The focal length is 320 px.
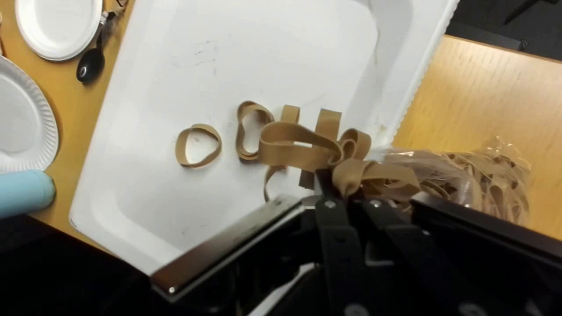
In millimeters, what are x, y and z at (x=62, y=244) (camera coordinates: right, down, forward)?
(-598, 235, 884)

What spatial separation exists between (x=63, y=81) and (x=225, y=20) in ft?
1.244

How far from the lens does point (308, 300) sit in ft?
0.270

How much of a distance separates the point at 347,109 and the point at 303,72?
0.051 meters

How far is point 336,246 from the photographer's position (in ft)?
0.311

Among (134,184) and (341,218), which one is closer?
(341,218)

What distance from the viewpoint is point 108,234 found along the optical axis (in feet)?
1.094

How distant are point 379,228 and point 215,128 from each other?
0.231 meters

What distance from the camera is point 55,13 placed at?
0.517 metres

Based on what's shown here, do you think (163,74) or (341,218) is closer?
(341,218)

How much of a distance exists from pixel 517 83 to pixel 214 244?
41.9cm

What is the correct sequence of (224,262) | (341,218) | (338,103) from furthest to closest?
(338,103), (341,218), (224,262)

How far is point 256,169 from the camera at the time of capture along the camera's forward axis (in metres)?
0.304

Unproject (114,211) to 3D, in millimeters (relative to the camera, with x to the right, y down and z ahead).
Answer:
(-172, 54, 334)

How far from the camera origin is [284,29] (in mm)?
293

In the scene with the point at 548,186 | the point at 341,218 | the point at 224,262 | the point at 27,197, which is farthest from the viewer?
the point at 27,197

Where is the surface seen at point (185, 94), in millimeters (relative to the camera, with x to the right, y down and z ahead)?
(-93, -63, 314)

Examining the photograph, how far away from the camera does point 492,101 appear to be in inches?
15.07

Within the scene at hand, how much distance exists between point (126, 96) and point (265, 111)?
0.482 ft

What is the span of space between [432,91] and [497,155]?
10.4 cm

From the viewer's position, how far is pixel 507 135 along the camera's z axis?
0.381 metres

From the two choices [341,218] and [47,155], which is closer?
[341,218]

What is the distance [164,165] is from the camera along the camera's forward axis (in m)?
0.323
